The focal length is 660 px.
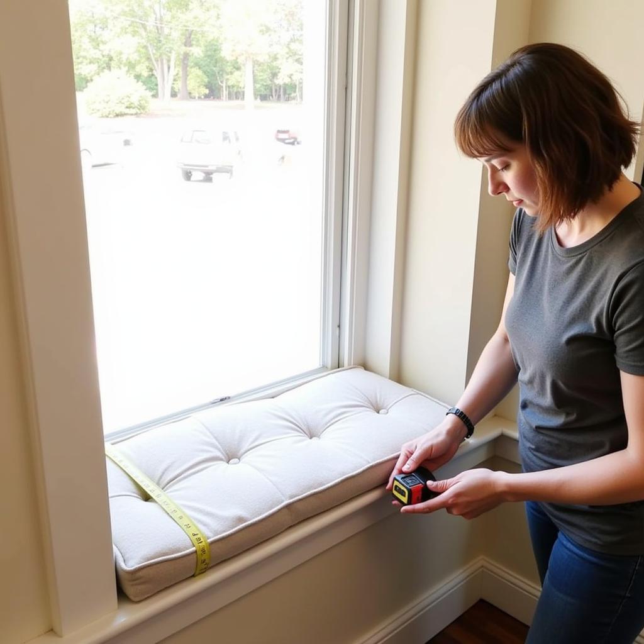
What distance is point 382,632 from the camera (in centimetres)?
164

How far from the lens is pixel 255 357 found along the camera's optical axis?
5.74 feet

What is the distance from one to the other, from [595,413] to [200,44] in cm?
107

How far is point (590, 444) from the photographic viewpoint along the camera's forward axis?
1.09 metres

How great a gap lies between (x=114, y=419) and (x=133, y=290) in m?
0.30

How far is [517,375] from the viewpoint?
1396 millimetres

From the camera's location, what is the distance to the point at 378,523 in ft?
4.97

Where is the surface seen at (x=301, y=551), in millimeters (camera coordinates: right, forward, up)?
(-41, 1339, -464)

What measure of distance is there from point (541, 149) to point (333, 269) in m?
0.91

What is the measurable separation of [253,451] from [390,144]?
0.84m

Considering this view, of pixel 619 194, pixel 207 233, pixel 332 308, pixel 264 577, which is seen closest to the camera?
pixel 619 194

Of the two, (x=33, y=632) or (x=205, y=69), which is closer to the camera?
(x=33, y=632)

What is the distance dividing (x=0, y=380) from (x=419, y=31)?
126 centimetres

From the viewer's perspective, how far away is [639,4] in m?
1.38

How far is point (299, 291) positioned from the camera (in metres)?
1.80

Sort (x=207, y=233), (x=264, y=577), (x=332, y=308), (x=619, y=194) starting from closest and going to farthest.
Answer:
(x=619, y=194) → (x=264, y=577) → (x=207, y=233) → (x=332, y=308)

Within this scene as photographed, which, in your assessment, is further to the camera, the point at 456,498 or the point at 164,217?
the point at 164,217

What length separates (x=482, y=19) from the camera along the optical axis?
4.85 feet

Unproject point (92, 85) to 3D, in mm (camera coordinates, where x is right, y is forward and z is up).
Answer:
(-440, 1271, 454)

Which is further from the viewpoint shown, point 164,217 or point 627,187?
point 164,217

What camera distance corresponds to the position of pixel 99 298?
1.40 metres

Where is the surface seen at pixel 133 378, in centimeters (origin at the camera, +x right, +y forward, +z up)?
(-43, 152, -13)

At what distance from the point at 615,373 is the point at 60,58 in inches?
35.4
